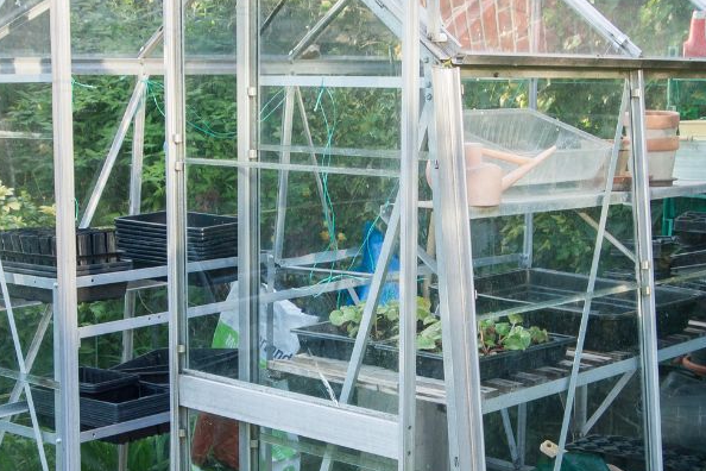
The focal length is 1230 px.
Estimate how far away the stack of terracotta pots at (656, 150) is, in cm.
363.3
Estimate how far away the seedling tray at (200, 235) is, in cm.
364.1
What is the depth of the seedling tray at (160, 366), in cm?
358.2
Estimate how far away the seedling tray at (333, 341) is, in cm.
328.1
